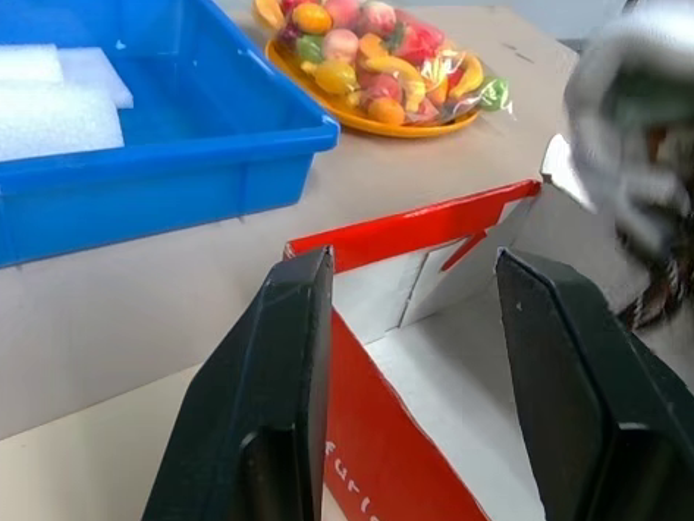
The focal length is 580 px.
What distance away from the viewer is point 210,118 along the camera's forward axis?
421mm

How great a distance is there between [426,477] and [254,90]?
0.296m

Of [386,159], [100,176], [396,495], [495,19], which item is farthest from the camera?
[495,19]

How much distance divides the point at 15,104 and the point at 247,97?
0.140 metres

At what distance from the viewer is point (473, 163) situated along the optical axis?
1.522 ft

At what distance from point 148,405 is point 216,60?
0.278 metres

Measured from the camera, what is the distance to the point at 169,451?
0.064m

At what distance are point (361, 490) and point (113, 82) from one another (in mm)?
333

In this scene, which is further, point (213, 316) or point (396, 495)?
point (213, 316)

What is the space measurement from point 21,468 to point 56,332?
2.63 inches

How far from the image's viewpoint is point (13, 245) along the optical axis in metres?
0.279

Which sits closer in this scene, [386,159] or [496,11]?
[386,159]

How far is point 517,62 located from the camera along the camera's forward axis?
67.5 cm

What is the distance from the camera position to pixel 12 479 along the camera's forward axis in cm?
21.3

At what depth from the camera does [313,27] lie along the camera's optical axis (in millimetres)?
478

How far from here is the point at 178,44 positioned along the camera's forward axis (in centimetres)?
47.1

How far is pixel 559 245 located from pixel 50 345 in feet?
0.789

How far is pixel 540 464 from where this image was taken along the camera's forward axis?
0.080 m

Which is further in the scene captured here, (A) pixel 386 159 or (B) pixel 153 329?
(A) pixel 386 159

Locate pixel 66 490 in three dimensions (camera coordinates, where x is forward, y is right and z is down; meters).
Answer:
(0.214, -0.101, 0.083)

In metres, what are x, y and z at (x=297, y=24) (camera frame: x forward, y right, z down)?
(0.480, -0.042, -0.199)

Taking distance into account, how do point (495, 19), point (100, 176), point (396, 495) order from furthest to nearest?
point (495, 19) > point (100, 176) > point (396, 495)

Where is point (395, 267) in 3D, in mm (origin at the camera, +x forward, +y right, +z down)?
(255, 21, 3)
